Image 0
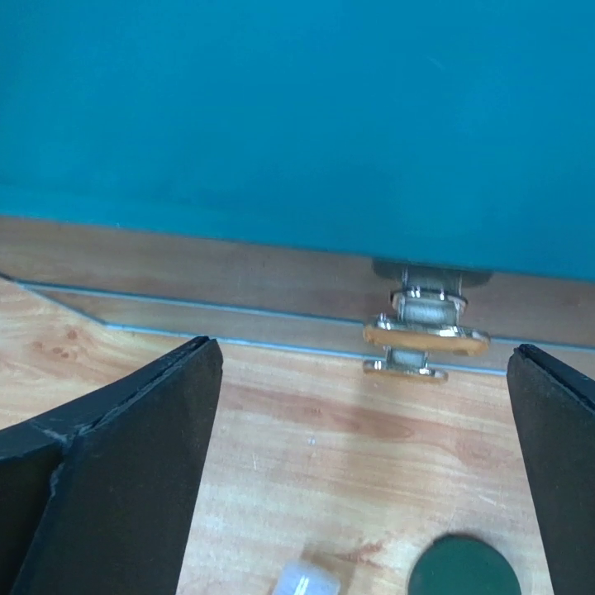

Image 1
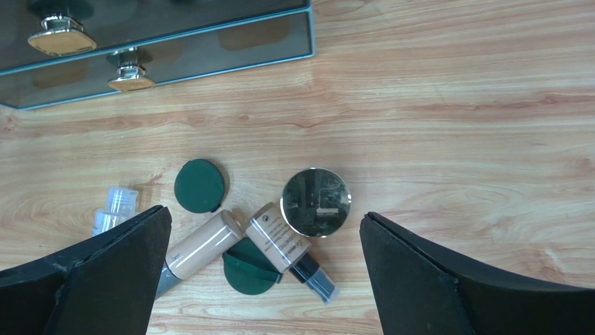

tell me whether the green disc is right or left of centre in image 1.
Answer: left
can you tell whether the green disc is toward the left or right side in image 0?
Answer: right
